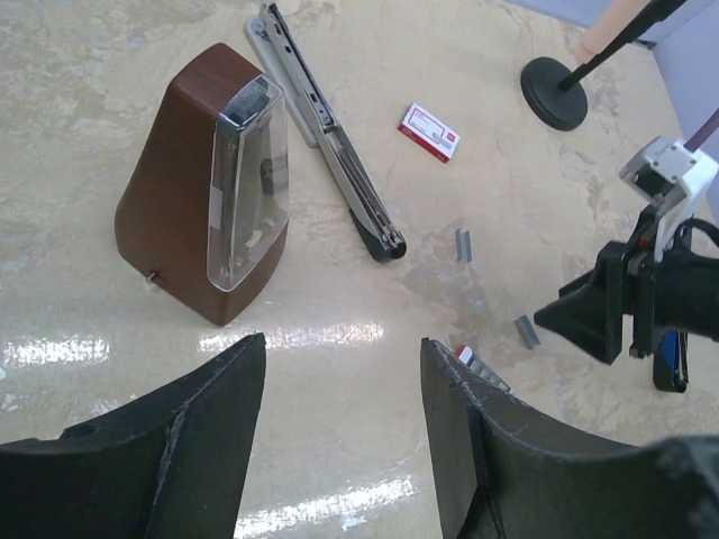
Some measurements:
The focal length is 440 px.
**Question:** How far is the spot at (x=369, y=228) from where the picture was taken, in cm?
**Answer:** It's roughly 41.2 centimetres from the lens.

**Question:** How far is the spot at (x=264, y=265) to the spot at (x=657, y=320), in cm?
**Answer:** My estimate is 29.0 centimetres.

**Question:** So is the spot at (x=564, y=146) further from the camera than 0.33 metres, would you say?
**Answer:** Yep

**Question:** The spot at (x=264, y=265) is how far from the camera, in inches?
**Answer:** 12.9 inches.

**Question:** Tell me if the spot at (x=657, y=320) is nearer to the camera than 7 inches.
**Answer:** Nope

